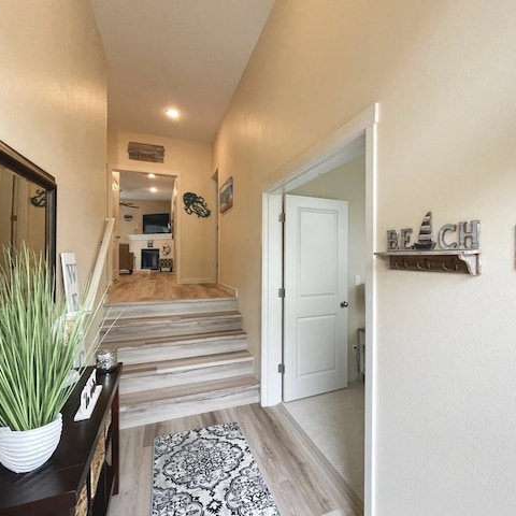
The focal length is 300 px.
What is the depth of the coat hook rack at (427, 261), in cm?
103.9
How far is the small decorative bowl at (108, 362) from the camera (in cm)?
185.6
